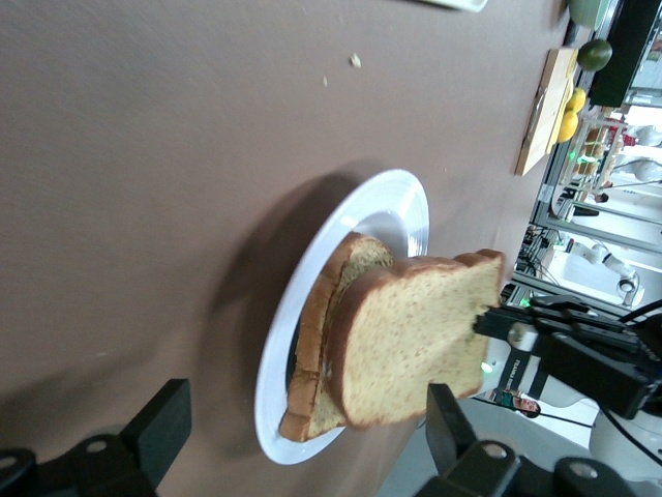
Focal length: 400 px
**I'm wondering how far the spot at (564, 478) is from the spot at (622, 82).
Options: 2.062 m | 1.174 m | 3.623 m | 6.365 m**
2.062 m

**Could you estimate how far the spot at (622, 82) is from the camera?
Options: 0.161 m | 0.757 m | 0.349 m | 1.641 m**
1.641 m

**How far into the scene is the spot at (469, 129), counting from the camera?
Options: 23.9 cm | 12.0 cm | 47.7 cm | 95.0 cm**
47.7 cm

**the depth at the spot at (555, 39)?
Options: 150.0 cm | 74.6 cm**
74.6 cm

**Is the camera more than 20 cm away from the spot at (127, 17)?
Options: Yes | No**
No

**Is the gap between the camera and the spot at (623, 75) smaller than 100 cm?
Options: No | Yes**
No

